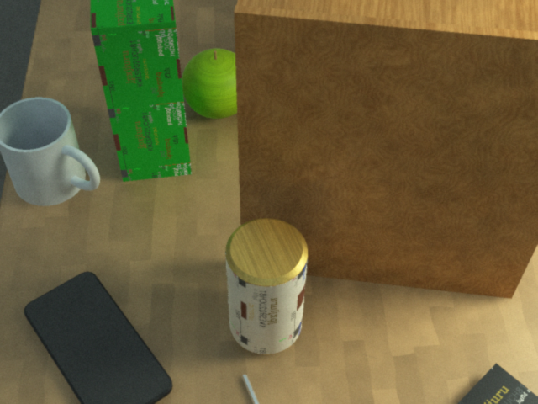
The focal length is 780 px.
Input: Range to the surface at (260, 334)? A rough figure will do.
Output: 66 centimetres or so.
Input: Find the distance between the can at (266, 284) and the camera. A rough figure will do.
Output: The depth is 60 centimetres.
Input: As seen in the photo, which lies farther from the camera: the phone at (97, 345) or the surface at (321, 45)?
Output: It's the phone at (97, 345).
